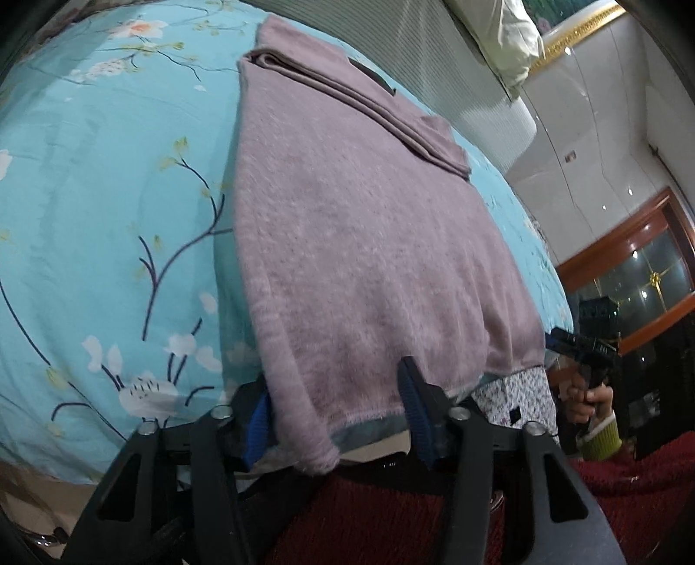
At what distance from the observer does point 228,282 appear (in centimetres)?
11.4

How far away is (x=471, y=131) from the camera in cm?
77.1

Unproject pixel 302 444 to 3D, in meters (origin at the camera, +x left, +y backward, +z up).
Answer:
(0.015, -0.087, -0.055)

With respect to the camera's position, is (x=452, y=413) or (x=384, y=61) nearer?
(x=452, y=413)

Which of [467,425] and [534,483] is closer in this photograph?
[534,483]

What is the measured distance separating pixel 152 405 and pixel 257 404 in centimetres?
4.7

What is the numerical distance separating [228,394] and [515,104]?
1.24 meters

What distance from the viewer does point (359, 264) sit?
14.0 centimetres

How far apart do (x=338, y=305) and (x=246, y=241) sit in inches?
1.95

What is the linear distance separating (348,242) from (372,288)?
28 millimetres

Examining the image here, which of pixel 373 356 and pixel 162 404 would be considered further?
pixel 373 356

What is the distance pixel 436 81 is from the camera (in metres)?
0.58

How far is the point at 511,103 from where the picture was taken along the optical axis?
692 mm

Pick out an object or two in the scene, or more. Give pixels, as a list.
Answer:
- bed (100,217)
- mauve sweater (361,244)

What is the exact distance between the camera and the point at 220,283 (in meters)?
0.11

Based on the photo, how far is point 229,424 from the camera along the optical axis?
0.229ft

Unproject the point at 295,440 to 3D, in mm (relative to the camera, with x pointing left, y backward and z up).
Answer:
(17, -87, -54)

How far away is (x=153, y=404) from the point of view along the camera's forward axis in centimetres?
8.0
